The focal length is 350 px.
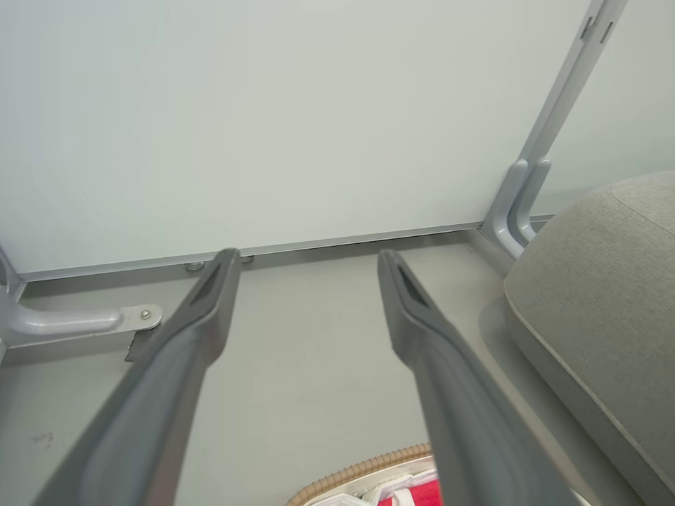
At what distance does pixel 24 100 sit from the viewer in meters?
0.352

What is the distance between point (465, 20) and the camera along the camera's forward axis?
0.497 m

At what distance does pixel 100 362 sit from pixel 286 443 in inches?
12.50

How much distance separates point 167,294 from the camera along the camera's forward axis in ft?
2.040

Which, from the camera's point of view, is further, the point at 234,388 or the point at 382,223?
the point at 382,223

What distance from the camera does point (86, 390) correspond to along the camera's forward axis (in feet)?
1.529

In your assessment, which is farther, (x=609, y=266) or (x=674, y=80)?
(x=674, y=80)

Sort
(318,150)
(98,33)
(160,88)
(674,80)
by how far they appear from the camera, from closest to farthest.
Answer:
1. (98,33)
2. (160,88)
3. (318,150)
4. (674,80)

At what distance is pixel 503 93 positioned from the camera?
2.005 ft

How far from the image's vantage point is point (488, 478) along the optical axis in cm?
5.5

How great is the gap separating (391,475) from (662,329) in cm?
33.2

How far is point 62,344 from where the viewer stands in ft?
1.667

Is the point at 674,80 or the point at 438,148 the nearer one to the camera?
the point at 438,148

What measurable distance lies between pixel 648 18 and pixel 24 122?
100.8 cm

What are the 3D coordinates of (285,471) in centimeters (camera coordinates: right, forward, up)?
(-6.8, 44.4, -28.6)

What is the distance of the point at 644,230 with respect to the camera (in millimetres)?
424

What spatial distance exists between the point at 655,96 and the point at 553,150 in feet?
0.823

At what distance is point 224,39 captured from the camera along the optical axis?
397mm

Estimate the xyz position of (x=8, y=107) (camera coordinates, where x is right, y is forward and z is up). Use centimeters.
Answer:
(-39.5, 35.0, 17.6)

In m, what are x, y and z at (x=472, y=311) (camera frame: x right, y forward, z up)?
(0.268, 0.716, -0.116)

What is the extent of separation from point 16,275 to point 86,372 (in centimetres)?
20.2

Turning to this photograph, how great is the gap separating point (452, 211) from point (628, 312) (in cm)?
39.4

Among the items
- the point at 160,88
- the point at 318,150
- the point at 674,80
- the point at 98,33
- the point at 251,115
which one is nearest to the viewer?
the point at 98,33
